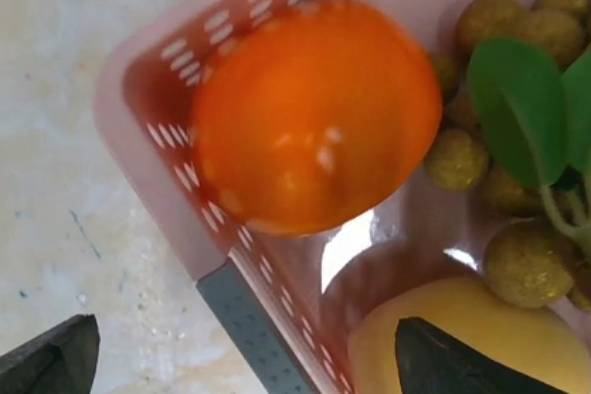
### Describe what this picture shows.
A pinkish plastic basket on a pale, speckled surface holds a shiny orange round item, a large yellow item, several small brownish-yellow balls and some green leaves, with dark gripper fingers at the bottom edge.

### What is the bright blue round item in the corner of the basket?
It's orange, not blue.

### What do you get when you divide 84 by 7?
Dividing 84 by 7 gives 12.

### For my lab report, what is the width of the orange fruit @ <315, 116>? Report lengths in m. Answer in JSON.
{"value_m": 0.076}

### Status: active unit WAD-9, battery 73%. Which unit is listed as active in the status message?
WAD-9

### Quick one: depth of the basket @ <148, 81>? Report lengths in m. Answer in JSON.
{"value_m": 0.159}

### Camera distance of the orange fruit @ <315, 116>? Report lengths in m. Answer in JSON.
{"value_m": 0.150}

